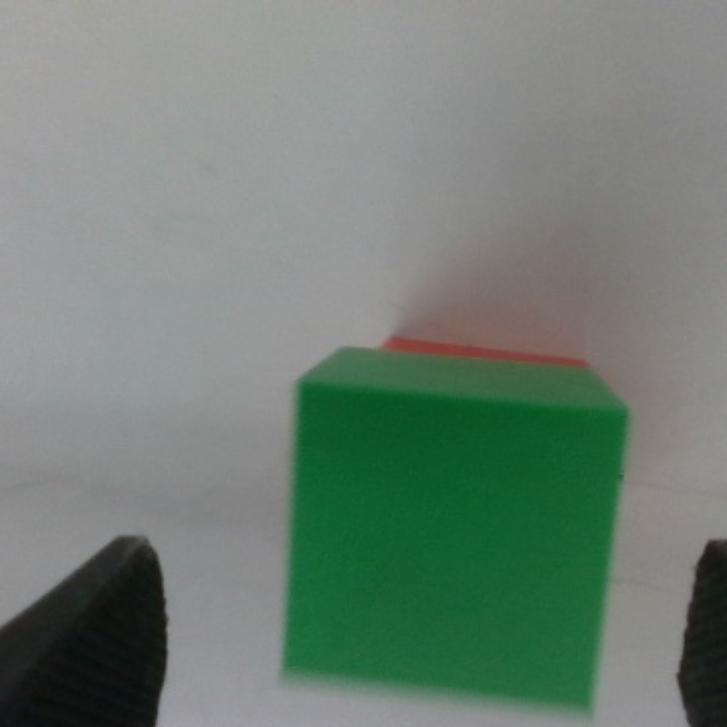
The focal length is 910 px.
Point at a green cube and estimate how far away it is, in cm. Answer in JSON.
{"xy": [459, 451], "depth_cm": 14.6}
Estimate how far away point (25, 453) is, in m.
0.255
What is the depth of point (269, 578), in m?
0.251
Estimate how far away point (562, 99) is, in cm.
22.2
